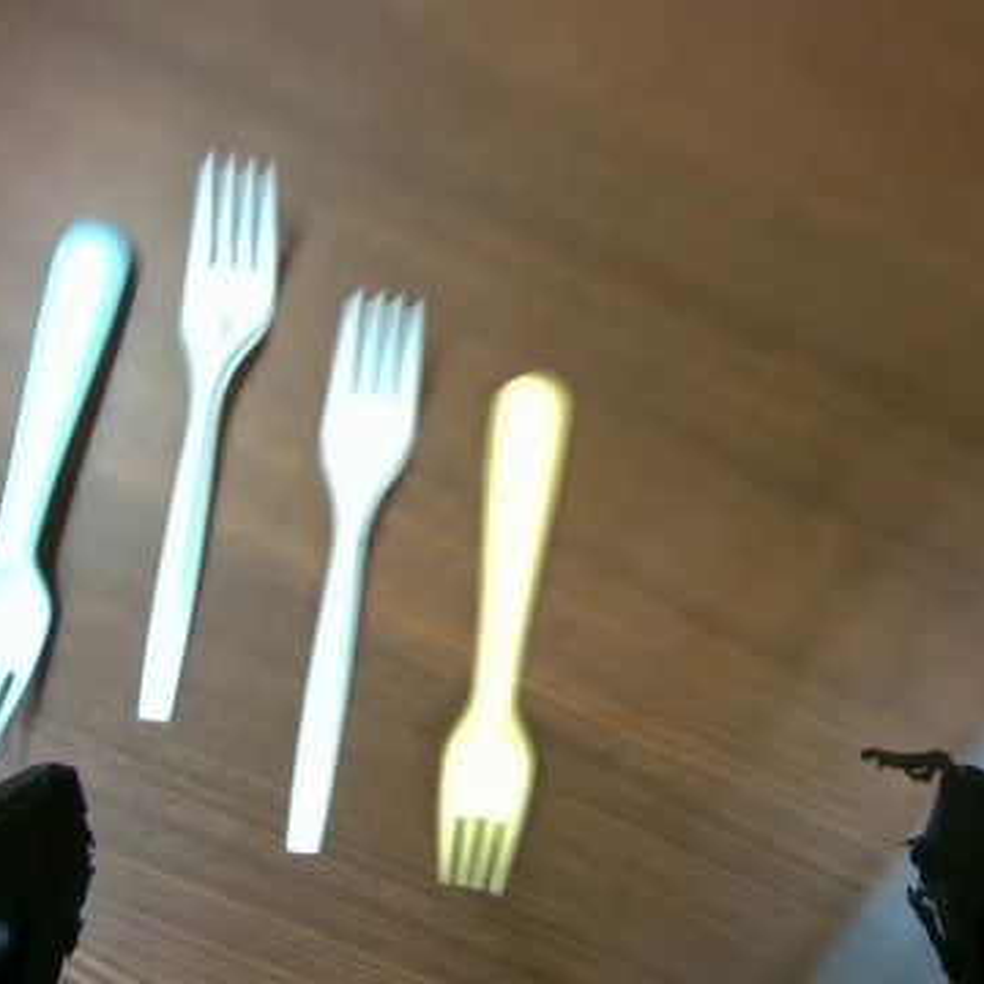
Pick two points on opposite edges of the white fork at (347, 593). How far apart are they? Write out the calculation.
Physical span: about 17.4 cm
Opposite edges: (315, 851), (384, 298)
Span in the image = sqrt((384 - 315)^2 + (851 - 298)^2) = 557 px
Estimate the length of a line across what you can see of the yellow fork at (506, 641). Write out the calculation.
Physical span: about 16.2 cm
Opposite edges: (472, 886), (543, 375)
Span in the image = sqrt((543 - 472)^2 + (886 - 375)^2) = 516 px
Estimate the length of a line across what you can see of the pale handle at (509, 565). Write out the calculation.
Physical span: about 10.6 cm
Opposite edges: (489, 706), (536, 376)
Span in the image = sqrt((536 - 489)^2 + (706 - 376)^2) = 333 px
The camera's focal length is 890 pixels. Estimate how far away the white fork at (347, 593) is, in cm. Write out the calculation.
Distance = focal length * physical span / span in the image = 890 * 17.4 / 557 = 27.8 cm
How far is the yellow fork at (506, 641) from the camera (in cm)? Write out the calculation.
Distance = focal length * physical span / span in the image = 890 * 16.2 / 516 = 27.9 cm
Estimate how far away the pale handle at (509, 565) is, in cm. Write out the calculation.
Distance = focal length * physical span / span in the image = 890 * 10.6 / 333 = 28.3 cm
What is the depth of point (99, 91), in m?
0.28
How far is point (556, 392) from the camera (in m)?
0.29
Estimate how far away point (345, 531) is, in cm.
27.7
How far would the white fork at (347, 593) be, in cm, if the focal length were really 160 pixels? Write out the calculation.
Distance = focal length * physical span / span in the image = 160 * 17.4 / 557 = 5.0 cm
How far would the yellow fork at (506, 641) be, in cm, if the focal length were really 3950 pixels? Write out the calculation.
Distance = focal length * physical span / span in the image = 3950 * 16.2 / 516 = 124.0 cm
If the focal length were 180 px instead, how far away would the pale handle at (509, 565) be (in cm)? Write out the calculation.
Distance = focal length * physical span / span in the image = 180 * 10.6 / 333 = 5.7 cm
